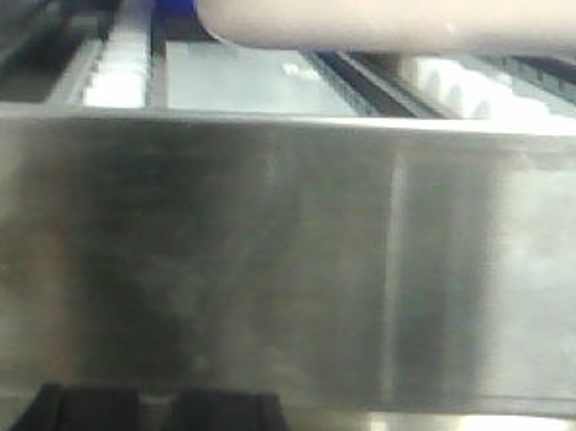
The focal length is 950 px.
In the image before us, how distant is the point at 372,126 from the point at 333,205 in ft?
0.065

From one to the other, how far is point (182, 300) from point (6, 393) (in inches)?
1.68

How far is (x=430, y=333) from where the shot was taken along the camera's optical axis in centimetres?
21.5

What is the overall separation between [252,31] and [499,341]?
0.312 metres

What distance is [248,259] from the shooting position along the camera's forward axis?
0.687 feet

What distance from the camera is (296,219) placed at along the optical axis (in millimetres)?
216

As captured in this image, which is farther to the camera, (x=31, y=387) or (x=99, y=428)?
(x=31, y=387)

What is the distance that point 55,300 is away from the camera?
0.196 metres

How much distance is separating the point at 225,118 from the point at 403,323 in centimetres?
5.9

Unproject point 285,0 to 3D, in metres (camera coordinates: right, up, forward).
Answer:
(-0.002, 0.107, 0.490)

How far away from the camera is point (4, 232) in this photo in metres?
0.194

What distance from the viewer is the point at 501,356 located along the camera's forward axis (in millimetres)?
218

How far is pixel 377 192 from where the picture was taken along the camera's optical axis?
0.218 m

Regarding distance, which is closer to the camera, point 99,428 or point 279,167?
point 99,428

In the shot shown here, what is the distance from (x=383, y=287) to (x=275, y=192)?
1.24 inches

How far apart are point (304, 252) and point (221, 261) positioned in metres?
0.019

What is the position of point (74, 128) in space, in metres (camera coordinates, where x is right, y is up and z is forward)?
(-0.047, 0.020, 0.209)

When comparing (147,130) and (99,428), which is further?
(147,130)

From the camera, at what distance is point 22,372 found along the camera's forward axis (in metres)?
0.197

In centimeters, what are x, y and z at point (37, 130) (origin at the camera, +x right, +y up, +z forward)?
(-5.5, 1.9, 20.6)

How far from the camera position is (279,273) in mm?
211
